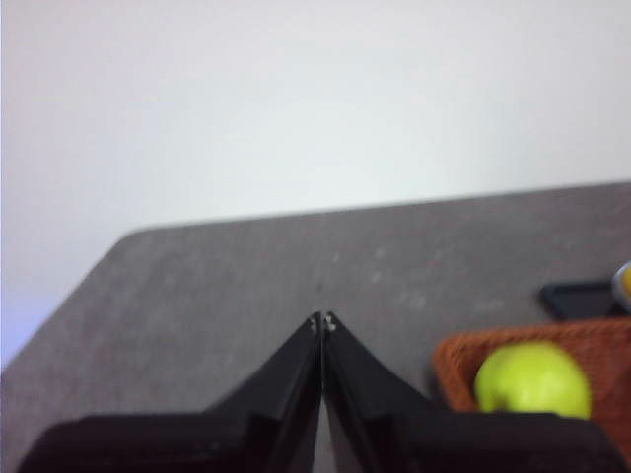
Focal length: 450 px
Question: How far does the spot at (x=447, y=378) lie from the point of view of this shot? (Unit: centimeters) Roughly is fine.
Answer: 32 centimeters

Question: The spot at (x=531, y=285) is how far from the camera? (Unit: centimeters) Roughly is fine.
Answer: 54 centimeters

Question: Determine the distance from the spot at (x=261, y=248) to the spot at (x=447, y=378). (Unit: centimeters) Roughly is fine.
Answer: 42 centimeters

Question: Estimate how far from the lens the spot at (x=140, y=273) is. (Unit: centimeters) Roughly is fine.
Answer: 65 centimeters

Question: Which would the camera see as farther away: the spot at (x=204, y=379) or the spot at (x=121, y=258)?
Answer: the spot at (x=121, y=258)

